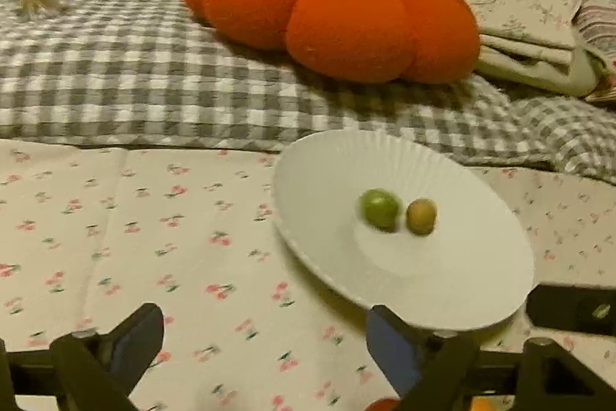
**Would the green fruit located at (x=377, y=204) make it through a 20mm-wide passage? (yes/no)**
No.

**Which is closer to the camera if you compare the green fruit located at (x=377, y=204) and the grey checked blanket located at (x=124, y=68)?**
The green fruit.

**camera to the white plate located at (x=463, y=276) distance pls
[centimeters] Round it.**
30cm.

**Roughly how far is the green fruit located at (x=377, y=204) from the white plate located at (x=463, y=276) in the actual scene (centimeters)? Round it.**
9cm.

